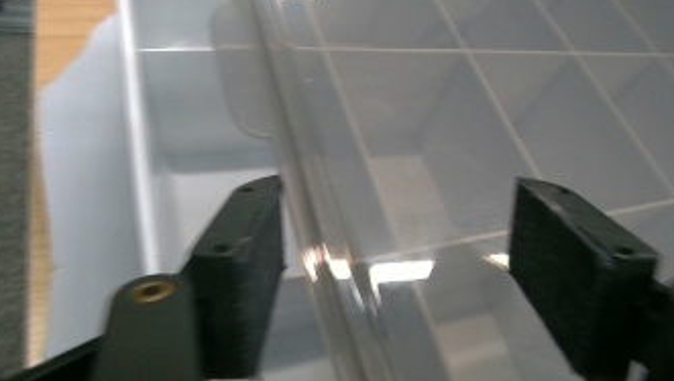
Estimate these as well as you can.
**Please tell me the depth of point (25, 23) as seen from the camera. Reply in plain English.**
The camera sees point (25, 23) at a depth of 1035 millimeters.

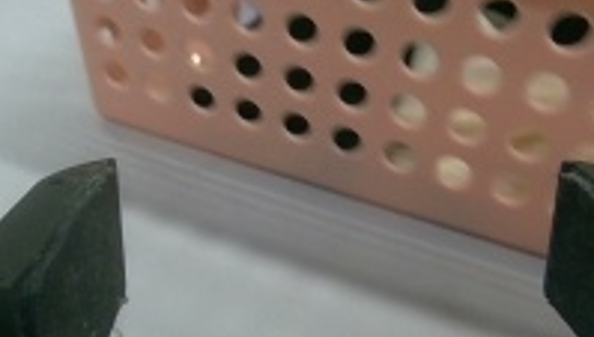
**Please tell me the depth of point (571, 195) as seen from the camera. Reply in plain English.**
The camera sees point (571, 195) at a depth of 94 millimeters.

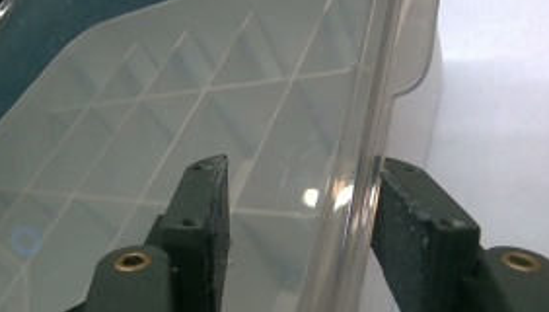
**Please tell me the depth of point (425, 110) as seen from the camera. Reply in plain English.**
The camera sees point (425, 110) at a depth of 215 millimeters.

